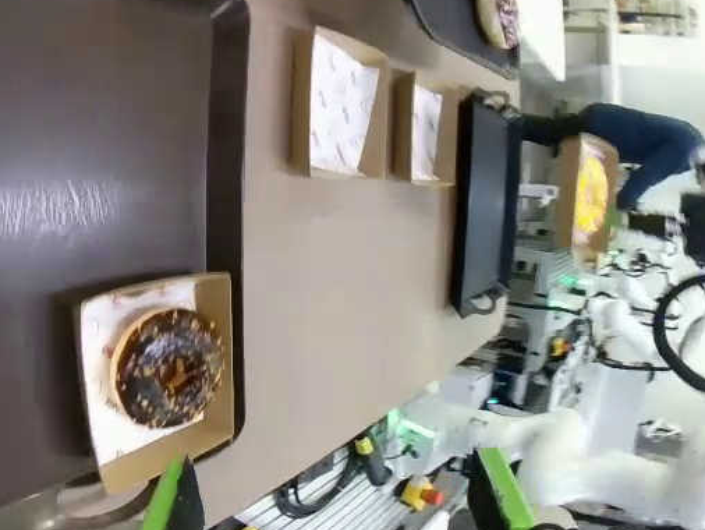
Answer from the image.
Q1. Give me the range from the camera to the chocolate donut near column 166, row 366. Use centimetres.
A1. Around 33.7 cm.

Q2. How far are the point at column 262, row 154 and the chocolate donut near column 166, row 366 from each other? Use centimetres.
A2. Around 20.7 cm.

Q3. Find the real distance, not the image one, between the point at column 428, row 102 and the point at column 173, row 115. Use centimetres.
A3. Around 42.6 cm.

Q4. Is the point at column 59, row 346 or the point at column 428, row 102 the nearer one?
A4. The point at column 59, row 346.

Q5. Pick the nearer of the point at column 32, row 243 and the point at column 173, row 115.
A5. The point at column 32, row 243.

Q6. Give me the depth of the point at column 460, row 347. Use centimetres.
A6. Around 91.0 cm.

Q7. Find the depth of the point at column 262, row 154. Use centimetres.
A7. Around 44.2 cm.

